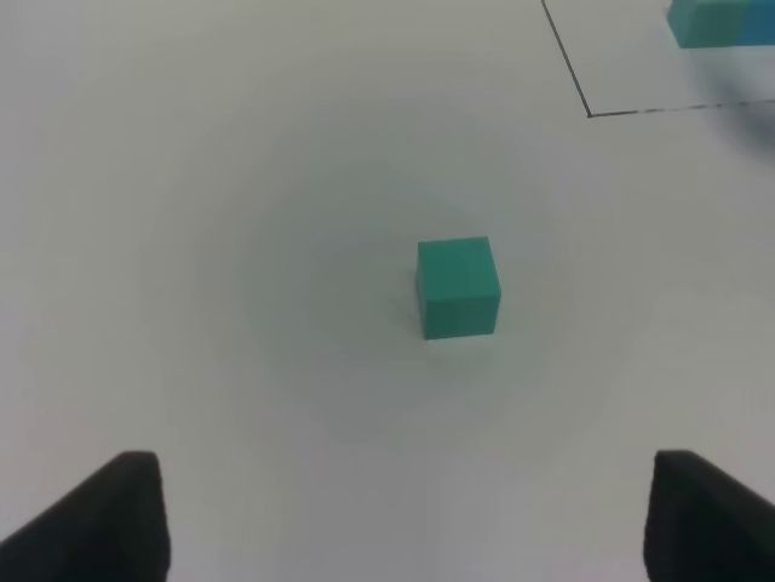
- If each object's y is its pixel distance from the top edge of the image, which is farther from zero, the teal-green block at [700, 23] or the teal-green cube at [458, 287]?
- the teal-green cube
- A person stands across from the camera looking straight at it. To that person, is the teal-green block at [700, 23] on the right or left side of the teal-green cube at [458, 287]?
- left
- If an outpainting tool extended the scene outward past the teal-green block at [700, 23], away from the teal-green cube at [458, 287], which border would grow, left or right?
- right
